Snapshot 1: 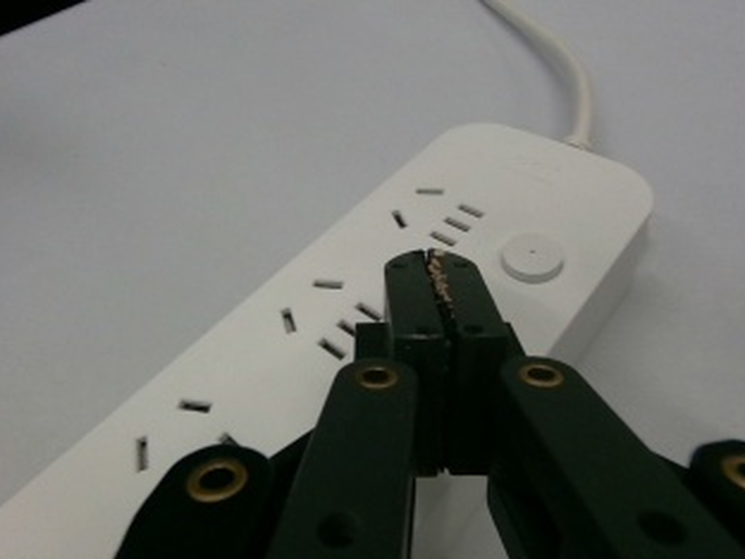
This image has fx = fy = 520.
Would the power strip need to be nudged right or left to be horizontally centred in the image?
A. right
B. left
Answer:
B
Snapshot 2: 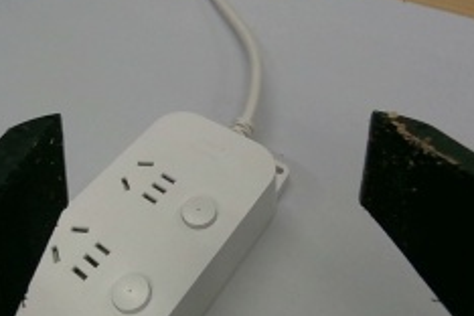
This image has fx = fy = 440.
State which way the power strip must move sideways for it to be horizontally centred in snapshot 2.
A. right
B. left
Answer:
A
